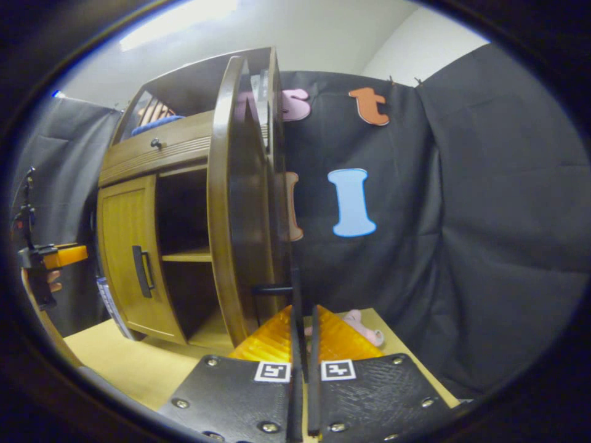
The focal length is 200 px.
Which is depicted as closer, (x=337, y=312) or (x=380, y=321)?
(x=380, y=321)

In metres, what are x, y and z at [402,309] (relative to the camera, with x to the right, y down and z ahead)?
(0.509, 0.476, 0.759)

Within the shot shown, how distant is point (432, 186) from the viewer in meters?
0.736

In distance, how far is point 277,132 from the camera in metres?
0.472

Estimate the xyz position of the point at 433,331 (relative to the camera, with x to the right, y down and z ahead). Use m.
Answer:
(0.726, 0.664, 0.708)

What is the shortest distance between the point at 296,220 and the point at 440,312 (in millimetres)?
899

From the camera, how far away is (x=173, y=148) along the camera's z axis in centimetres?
37.7

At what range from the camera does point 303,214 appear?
2.488 feet

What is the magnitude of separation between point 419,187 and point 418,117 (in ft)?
1.490

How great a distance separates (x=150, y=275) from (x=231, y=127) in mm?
470

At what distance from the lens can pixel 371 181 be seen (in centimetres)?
75.6

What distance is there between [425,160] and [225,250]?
974 millimetres

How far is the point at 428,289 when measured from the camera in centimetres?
75.4

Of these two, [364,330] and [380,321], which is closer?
[364,330]

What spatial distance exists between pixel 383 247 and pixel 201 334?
2.446ft

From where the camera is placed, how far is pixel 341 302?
0.750 metres

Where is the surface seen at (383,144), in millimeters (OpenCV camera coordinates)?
(392, -398, 765)

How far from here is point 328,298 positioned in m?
0.749

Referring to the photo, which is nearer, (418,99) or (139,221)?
(139,221)

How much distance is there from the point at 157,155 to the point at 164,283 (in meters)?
0.350

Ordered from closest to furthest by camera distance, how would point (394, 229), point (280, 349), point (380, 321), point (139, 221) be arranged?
point (280, 349) < point (139, 221) < point (380, 321) < point (394, 229)

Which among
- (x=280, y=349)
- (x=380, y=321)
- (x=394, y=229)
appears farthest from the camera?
(x=394, y=229)

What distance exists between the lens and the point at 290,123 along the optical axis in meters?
0.784
